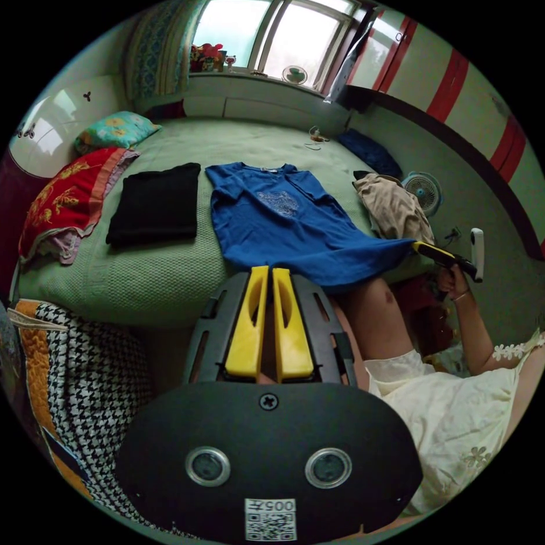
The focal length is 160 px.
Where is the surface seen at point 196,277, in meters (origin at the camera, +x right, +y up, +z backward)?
(-0.202, -0.012, -0.409)

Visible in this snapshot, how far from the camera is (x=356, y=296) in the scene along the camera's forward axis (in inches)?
16.49

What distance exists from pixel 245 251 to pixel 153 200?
0.386 meters

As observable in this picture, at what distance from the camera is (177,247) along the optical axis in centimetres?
42.7

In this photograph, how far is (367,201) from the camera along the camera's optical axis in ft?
2.193

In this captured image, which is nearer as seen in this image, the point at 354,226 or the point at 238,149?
the point at 354,226

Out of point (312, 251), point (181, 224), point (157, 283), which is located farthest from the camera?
point (312, 251)

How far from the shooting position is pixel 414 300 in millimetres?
1220

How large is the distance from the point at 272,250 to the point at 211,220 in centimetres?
22.4

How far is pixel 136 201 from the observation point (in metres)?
0.420

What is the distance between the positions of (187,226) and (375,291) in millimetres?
589

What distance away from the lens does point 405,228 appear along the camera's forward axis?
1.808 ft

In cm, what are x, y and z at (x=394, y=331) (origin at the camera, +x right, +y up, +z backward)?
(36.6, -17.3, -38.9)

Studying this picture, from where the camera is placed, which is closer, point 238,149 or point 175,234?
point 175,234

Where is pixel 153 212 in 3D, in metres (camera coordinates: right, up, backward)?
(-0.390, 0.200, -0.428)

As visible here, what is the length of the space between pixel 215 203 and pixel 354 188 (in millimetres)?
851

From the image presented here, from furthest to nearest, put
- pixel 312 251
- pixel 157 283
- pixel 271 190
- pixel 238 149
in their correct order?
pixel 238 149 → pixel 271 190 → pixel 312 251 → pixel 157 283

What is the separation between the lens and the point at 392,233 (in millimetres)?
571

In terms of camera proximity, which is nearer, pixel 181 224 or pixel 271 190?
pixel 181 224

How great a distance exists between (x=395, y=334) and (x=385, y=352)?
62 millimetres

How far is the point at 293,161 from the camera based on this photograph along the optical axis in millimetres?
865

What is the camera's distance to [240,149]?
820 mm

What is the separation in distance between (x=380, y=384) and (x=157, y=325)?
690 millimetres
